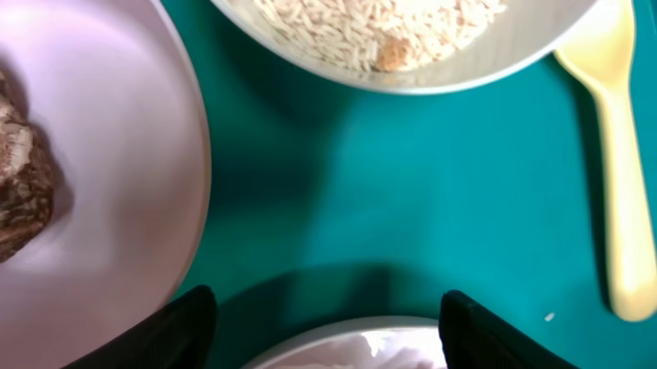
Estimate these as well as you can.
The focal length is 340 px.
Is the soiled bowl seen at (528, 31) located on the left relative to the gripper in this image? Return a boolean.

False

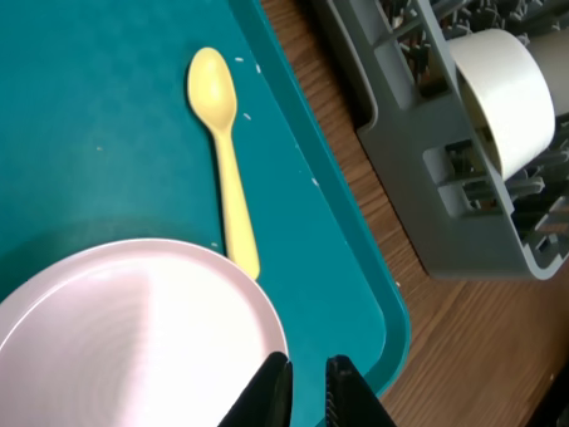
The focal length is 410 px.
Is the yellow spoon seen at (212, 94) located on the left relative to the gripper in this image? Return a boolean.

True

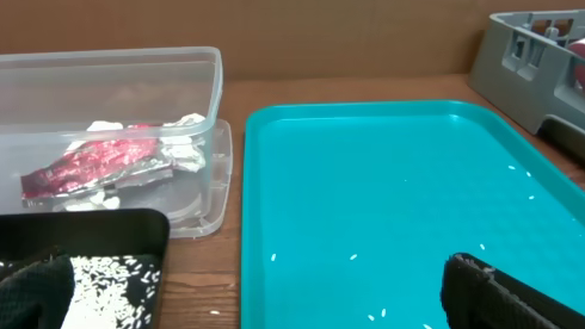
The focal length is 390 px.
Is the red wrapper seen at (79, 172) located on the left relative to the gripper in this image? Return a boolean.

True

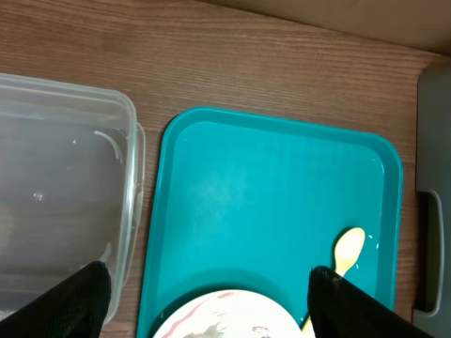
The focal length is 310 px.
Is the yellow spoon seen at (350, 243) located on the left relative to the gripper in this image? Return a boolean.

False

